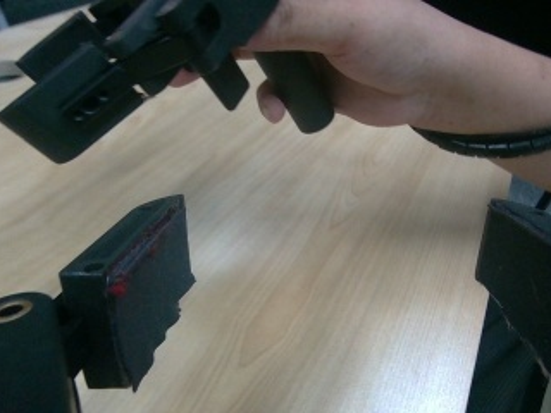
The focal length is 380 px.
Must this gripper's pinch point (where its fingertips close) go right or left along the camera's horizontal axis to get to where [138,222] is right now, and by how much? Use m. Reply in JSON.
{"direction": "left", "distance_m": 0.046}

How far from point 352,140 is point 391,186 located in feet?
0.236

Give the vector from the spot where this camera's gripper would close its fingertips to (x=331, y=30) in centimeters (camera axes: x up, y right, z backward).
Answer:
(7.9, 0.6, -3.6)

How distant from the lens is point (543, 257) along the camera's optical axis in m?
0.074

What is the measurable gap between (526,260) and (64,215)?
0.977 feet

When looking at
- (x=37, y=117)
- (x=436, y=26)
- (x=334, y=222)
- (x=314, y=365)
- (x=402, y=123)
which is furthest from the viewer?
(x=334, y=222)

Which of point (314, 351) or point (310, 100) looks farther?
point (314, 351)

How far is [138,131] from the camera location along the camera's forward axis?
0.364 meters

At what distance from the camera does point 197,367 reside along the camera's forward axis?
8.59 inches

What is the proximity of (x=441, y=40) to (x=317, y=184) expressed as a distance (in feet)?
0.594

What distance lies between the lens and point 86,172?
321 mm

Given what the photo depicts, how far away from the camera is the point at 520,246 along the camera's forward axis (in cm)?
8.1

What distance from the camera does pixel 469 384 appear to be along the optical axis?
22.0cm

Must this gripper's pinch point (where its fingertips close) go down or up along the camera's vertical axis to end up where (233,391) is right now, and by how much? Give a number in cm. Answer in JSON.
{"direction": "down", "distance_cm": 9.6}

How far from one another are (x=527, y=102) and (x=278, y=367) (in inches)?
7.97

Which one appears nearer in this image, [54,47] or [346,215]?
[54,47]

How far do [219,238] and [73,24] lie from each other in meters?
0.160

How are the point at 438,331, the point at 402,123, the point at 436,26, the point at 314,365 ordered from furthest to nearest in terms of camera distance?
the point at 438,331 > the point at 314,365 > the point at 402,123 > the point at 436,26

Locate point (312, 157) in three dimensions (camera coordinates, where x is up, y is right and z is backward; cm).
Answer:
(4.7, 3.6, -35.9)

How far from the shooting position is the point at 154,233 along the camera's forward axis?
3.11 inches

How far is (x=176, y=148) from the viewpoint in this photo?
351 millimetres

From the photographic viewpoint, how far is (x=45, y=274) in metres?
0.253

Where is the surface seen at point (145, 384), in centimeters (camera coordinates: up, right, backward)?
(-9.8, -7.1, -21.0)

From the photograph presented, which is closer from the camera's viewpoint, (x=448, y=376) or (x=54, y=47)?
(x=54, y=47)

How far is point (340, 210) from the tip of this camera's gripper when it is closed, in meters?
0.206

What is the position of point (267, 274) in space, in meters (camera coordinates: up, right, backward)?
(-0.048, -0.005, -0.266)

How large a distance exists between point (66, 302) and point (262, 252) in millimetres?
218
